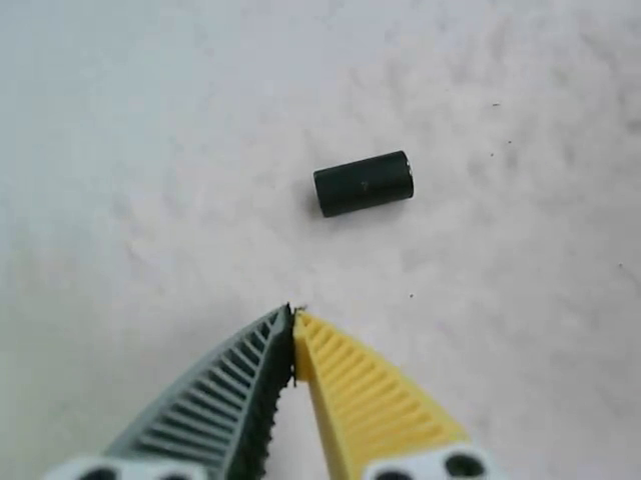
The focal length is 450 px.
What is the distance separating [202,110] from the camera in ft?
0.653

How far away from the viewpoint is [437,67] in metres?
0.187

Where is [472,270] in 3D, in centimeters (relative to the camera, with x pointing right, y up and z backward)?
(5.2, -1.0, -15.8)

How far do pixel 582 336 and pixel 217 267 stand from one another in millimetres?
128

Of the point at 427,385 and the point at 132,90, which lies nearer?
the point at 427,385

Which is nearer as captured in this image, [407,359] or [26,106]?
[407,359]

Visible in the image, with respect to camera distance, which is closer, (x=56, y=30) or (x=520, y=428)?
(x=520, y=428)

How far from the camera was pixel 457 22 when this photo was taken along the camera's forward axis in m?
0.192

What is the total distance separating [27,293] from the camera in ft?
0.607

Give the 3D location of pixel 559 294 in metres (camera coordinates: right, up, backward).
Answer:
(0.078, -0.017, -0.150)

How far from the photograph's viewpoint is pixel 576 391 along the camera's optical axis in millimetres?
141

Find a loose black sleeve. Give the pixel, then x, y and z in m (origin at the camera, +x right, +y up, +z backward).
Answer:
[363,184], at (0.015, 0.021, -0.162)

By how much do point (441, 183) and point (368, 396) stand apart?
98mm

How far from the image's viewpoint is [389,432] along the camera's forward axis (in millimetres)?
86

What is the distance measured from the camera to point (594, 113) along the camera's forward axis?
0.169 metres

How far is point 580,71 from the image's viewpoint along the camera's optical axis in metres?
0.175

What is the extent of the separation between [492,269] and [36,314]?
0.176 meters

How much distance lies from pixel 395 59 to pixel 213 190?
94 millimetres
